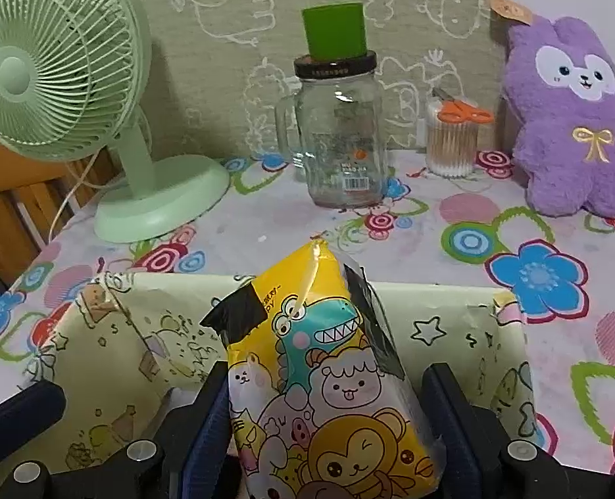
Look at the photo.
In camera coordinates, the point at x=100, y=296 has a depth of 181 millimetres.
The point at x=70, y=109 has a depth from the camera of 282 millimetres.
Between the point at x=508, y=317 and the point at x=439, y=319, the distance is 28 millimetres.
